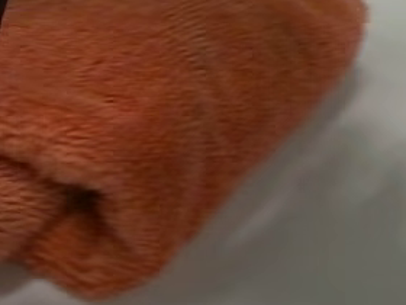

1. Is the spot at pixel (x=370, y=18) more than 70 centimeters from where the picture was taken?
Nope
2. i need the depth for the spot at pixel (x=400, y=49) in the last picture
32.6 centimeters
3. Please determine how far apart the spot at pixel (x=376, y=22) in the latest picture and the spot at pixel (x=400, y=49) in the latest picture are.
5.2 centimeters
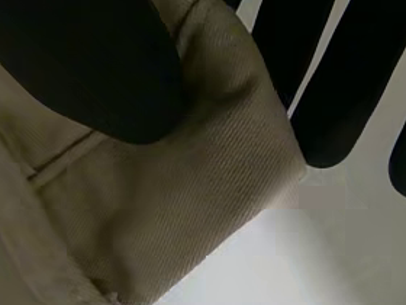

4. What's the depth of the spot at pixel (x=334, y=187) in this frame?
61.8 centimeters
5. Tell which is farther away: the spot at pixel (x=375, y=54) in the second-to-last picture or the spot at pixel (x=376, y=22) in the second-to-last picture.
The spot at pixel (x=376, y=22) in the second-to-last picture
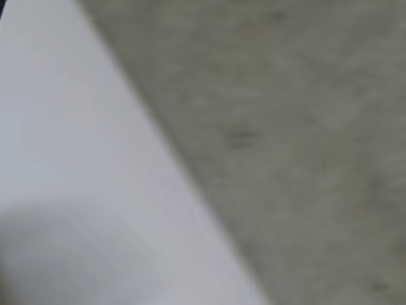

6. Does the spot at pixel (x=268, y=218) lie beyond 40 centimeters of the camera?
Yep
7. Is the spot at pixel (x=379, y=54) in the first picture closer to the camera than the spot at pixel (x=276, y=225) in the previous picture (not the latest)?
Yep
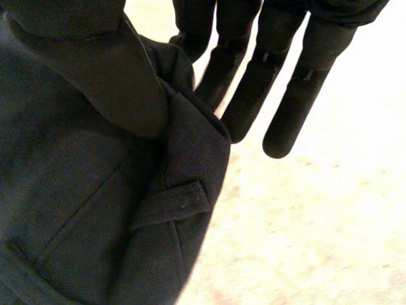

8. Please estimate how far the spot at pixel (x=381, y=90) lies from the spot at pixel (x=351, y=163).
20.4 centimeters
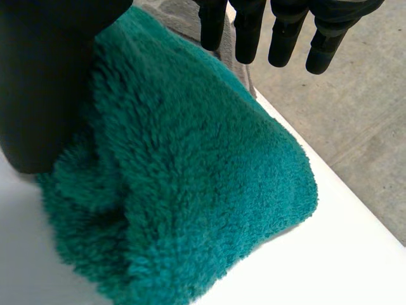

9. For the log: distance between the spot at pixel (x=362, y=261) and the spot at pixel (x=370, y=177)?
37.8 centimeters
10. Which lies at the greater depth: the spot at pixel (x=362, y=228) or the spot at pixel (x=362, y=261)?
The spot at pixel (x=362, y=228)
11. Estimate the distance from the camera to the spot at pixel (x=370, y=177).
57.2 centimeters
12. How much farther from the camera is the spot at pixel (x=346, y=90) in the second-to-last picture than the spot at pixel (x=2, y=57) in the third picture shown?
21.9 centimeters
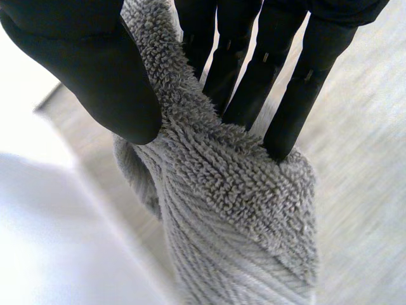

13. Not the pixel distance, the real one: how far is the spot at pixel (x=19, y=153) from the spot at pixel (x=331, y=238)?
65.9 centimeters
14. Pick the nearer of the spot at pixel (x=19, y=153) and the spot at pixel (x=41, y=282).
The spot at pixel (x=41, y=282)
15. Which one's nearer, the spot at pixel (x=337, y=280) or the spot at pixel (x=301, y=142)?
The spot at pixel (x=337, y=280)
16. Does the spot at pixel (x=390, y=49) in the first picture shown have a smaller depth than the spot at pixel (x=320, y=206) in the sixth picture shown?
Yep
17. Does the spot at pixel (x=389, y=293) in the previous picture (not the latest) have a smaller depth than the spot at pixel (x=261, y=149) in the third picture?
Yep
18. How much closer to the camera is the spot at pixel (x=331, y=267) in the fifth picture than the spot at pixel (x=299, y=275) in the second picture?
43.7 centimeters
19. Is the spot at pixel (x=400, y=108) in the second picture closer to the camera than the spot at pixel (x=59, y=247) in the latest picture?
Nope
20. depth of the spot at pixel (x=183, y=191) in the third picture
57.2 centimeters
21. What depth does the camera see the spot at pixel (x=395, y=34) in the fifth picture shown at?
56.9 centimeters
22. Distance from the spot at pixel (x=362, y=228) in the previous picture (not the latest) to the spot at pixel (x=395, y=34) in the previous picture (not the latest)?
47.8 centimeters
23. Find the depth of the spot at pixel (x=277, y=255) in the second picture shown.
64.4 centimeters
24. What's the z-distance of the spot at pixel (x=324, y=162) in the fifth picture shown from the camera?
63.8 centimeters
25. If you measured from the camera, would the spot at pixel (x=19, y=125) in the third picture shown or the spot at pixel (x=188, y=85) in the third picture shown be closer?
The spot at pixel (x=19, y=125) in the third picture shown
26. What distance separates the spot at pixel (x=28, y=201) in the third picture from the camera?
35.3 centimeters
